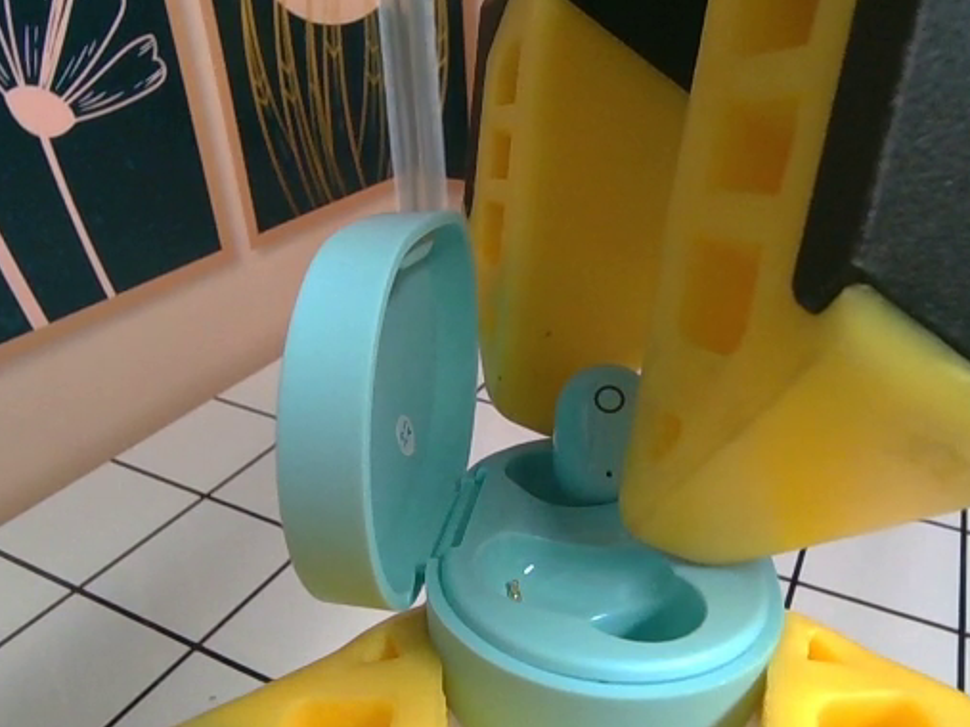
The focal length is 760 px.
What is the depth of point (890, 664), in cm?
7.5
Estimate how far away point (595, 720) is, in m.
0.069
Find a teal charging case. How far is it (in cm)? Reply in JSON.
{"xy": [605, 659], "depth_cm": 6.9}
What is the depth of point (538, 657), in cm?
7.0
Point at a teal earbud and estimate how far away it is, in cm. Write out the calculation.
Pixel: (595, 410)
Endpoints: (577, 499), (604, 366)
Apparent size = √((604 - 577)² + (499 - 366)²) = 136 px
Physical size ≈ 1.8 cm
Distance = focal length · physical size / apparent size = 760 · 1.8 / 136 = 10.1 cm
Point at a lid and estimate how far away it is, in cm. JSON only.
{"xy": [358, 391], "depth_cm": 6.3}
